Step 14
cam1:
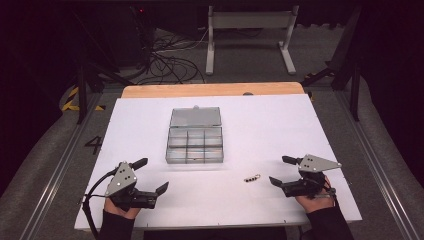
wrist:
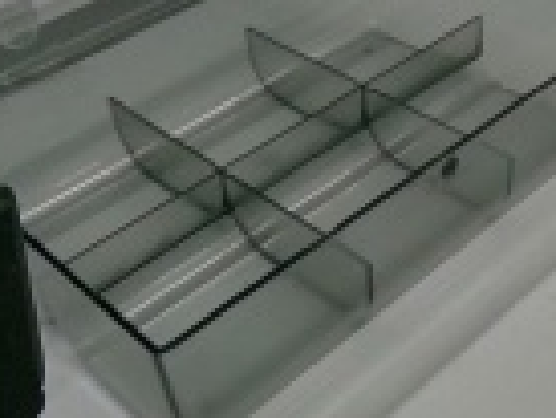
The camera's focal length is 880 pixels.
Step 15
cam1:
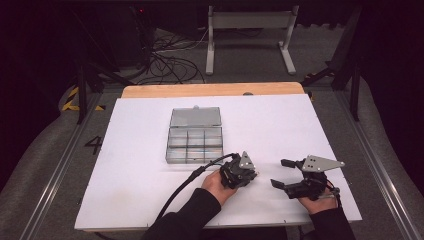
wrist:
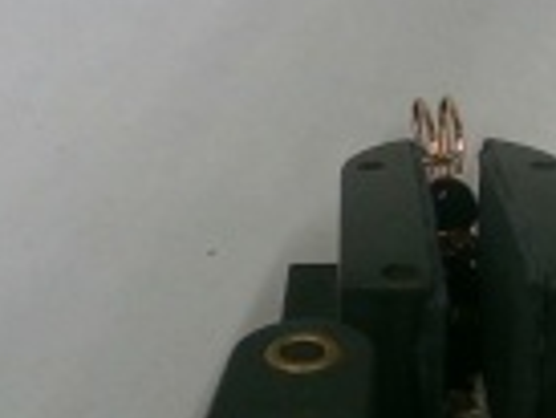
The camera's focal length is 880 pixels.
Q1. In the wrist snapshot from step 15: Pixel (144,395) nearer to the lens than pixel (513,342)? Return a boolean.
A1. False

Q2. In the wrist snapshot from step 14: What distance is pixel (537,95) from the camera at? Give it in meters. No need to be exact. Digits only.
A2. 0.25

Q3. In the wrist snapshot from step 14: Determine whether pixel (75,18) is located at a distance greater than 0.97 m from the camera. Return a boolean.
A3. False

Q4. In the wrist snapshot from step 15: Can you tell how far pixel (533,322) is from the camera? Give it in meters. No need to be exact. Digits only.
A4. 0.08

